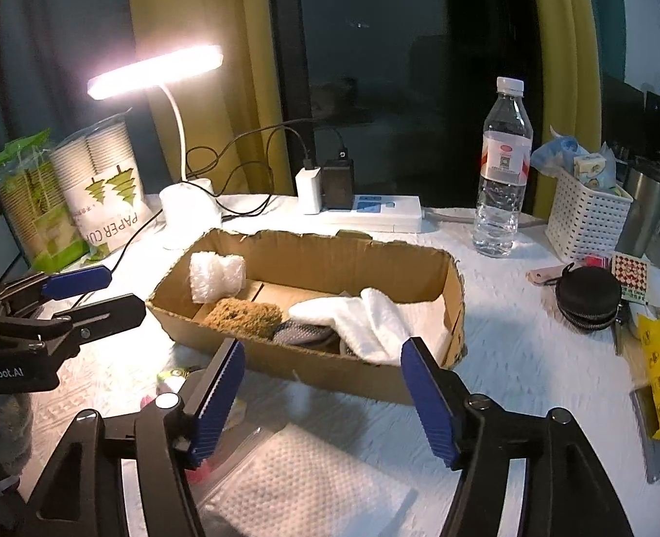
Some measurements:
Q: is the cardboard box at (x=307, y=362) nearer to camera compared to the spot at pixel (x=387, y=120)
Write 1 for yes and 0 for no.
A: 1
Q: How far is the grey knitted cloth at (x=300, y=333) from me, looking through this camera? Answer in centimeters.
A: 26.0 cm
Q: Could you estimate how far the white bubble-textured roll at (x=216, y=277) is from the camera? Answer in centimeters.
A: 28.0 cm
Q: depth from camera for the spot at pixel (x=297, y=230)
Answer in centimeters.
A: 43.7 cm
